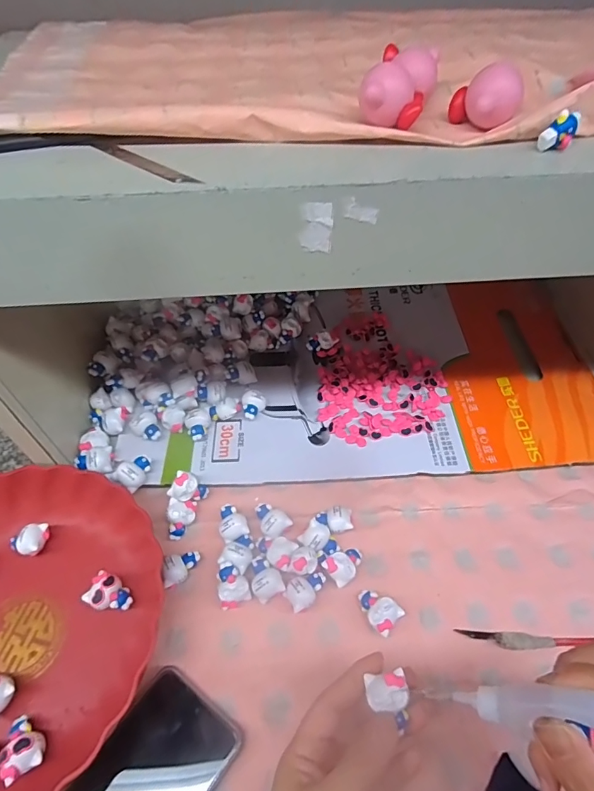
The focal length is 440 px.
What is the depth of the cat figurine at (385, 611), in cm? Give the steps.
Endpoints: (358, 594), (395, 625)
True size ≈ 3.8 cm
Size in the image = √((395 − 358)² + (625 − 594)²) = 48 px
Distance from the camera = focal length × true size ÷ size in the image = 440 × 3.8 ÷ 48 = 34.8 cm
